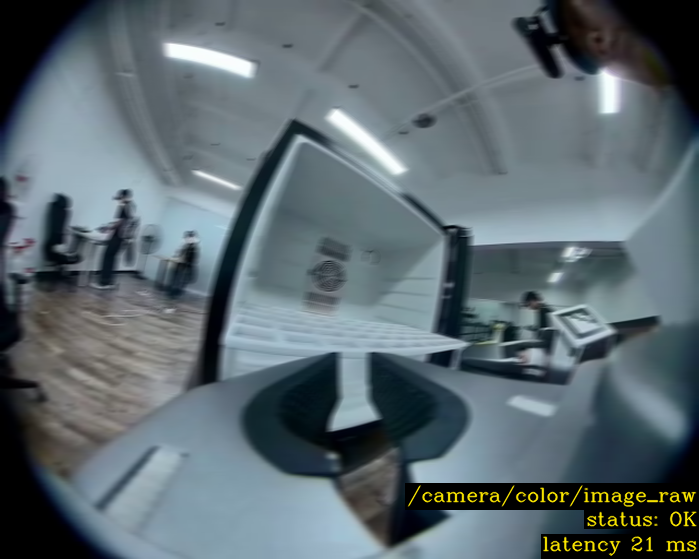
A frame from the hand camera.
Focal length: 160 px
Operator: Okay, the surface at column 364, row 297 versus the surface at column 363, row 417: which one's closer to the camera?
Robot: the surface at column 363, row 417
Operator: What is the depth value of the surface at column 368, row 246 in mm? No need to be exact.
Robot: 481 mm
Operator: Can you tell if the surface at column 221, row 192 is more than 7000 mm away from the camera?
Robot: no
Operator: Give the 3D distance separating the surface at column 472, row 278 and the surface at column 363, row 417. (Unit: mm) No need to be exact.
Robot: 5909 mm
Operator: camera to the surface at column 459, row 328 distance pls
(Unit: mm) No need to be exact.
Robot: 307 mm
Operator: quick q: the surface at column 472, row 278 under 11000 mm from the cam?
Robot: yes
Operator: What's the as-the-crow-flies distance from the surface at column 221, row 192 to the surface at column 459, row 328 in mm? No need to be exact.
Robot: 5220 mm
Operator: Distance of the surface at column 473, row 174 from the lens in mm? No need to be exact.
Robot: 2190 mm
